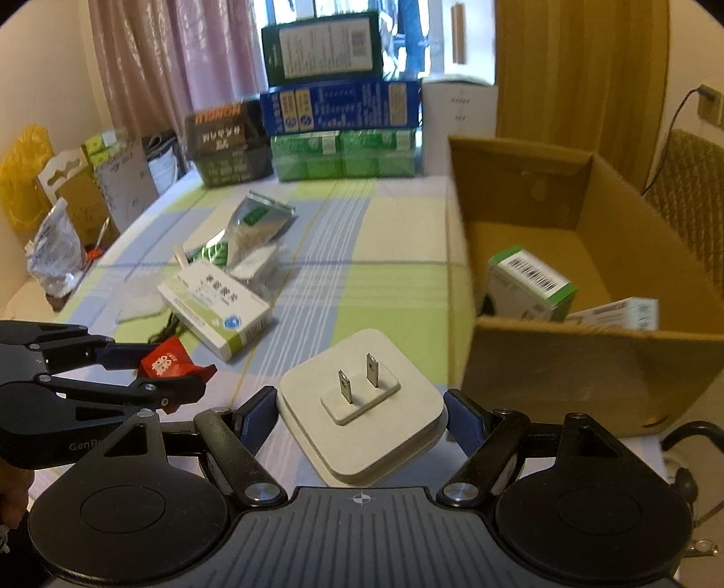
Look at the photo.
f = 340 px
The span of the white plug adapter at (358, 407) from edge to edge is 0.051 metres.
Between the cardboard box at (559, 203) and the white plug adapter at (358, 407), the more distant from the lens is the cardboard box.
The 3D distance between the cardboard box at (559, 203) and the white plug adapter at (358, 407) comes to 0.433 metres.
